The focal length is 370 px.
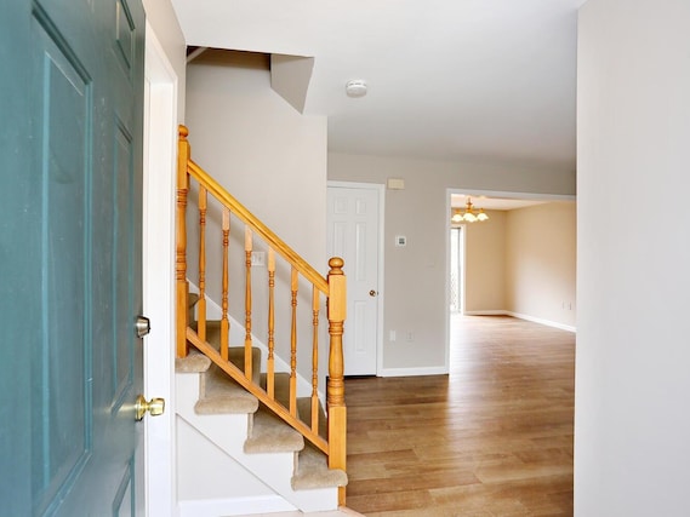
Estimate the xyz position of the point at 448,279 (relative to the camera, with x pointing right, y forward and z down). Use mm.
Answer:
(1197, 4271, 240)

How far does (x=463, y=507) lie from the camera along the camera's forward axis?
1966mm

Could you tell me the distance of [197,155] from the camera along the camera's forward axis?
279 centimetres

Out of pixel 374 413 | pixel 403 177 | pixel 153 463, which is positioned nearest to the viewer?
pixel 153 463

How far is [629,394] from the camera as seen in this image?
1259mm

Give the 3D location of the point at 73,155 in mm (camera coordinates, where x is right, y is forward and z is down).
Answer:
(-413, 562, -157)

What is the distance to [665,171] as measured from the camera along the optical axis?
114cm

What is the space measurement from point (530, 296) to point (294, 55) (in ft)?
24.3

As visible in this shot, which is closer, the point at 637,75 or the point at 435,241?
the point at 637,75

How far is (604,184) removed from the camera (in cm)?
136

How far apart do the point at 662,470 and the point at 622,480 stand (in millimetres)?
176

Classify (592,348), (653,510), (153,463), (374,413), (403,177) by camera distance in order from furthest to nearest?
(403,177), (374,413), (153,463), (592,348), (653,510)

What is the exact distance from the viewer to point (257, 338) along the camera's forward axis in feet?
9.30

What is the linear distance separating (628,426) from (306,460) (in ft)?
4.95

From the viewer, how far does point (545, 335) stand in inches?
247

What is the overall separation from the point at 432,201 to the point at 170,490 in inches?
142

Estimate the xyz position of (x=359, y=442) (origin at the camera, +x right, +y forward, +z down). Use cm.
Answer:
(10, 263, 132)

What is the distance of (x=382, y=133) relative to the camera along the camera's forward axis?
336cm

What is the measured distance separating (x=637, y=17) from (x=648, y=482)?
5.05ft

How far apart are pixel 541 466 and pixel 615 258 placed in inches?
68.0

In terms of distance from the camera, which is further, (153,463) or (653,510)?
(153,463)

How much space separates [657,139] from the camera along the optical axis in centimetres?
116

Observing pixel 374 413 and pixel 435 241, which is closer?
pixel 374 413
